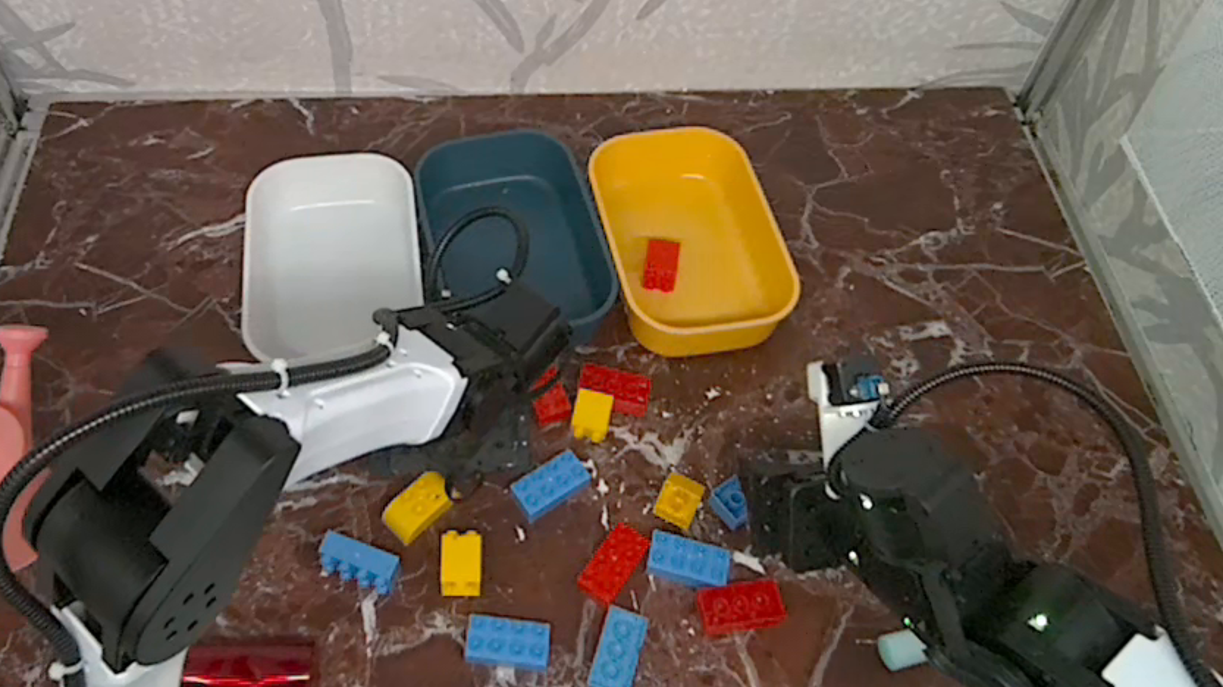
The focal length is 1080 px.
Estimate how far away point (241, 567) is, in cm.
52.6
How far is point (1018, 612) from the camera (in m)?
0.59
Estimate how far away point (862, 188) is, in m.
1.16
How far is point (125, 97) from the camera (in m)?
1.24
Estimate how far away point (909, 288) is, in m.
1.07
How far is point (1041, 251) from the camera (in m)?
1.10
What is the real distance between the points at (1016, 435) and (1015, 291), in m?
0.17
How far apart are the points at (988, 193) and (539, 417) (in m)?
0.56
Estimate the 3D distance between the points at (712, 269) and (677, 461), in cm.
21.3
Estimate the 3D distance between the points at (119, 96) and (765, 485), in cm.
84.9
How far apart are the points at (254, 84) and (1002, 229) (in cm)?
83.1
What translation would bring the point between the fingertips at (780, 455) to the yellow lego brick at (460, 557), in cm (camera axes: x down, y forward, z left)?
9.2, 4.2, 24.6
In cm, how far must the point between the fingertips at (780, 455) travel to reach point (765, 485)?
10.0
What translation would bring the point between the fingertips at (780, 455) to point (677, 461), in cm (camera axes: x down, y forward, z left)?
3.5, 12.3, 5.6
